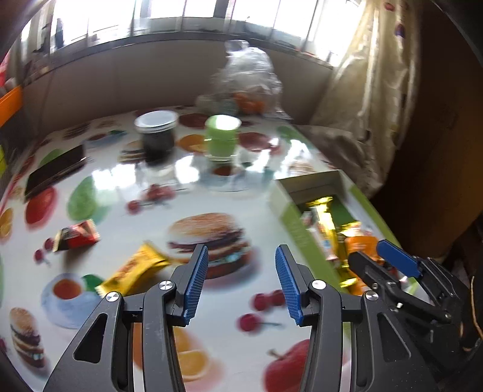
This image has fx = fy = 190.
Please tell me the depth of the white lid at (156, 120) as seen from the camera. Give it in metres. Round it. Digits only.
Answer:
0.26
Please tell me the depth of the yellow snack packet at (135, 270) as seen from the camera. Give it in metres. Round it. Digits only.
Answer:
0.15
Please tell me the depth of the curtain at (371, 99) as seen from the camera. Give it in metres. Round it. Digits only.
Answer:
0.44
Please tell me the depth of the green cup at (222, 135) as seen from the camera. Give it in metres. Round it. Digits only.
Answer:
0.27
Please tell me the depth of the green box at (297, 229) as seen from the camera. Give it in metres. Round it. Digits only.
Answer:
0.21
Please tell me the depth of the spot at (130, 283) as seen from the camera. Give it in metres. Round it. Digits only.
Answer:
0.14
